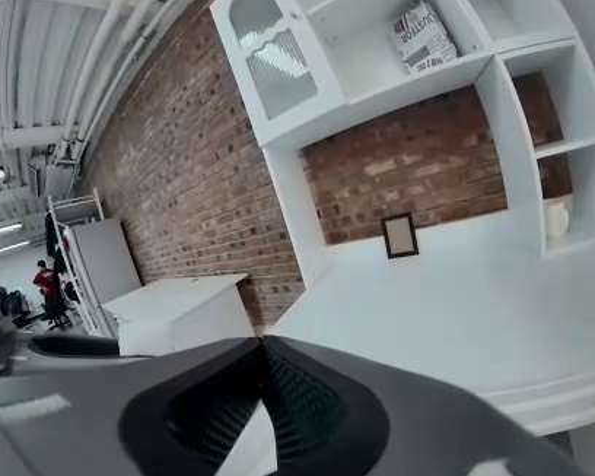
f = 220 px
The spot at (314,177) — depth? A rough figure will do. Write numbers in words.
Ninety-three centimetres
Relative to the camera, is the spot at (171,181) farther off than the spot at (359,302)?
Yes
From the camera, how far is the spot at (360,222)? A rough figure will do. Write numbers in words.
Ninety centimetres
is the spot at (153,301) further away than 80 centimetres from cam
Yes
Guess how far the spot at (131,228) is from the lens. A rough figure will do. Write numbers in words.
One hundred eighty-two centimetres
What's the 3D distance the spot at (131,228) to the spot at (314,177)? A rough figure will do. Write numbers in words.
One hundred ninety-five centimetres
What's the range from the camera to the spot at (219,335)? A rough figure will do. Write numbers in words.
One hundred two centimetres
